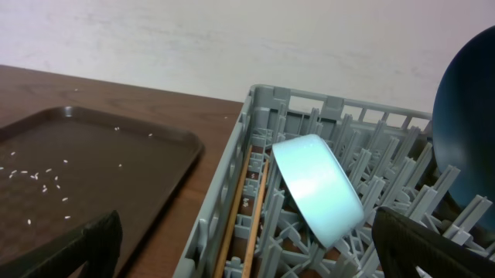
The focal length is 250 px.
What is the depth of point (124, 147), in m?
0.401
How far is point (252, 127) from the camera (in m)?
0.457
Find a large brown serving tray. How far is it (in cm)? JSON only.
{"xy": [124, 169], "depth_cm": 35.6}
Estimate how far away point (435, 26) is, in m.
0.499
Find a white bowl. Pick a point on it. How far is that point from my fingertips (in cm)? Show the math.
Where the fingertips would meet: pixel (244, 229), depth ≈ 9.5 cm
White bowl: pixel (326, 197), depth ≈ 21.4 cm
Ahead = object depth - fingertip depth = 21.4 - 9.5 = 11.9 cm
Right of the fingertips ≈ 6.9 cm
Down from the fingertips ≈ 1.6 cm
Straight-line distance = √(ahead² + right² + down²) = √(11.9² + 6.9² + 1.6²) = 13.8 cm
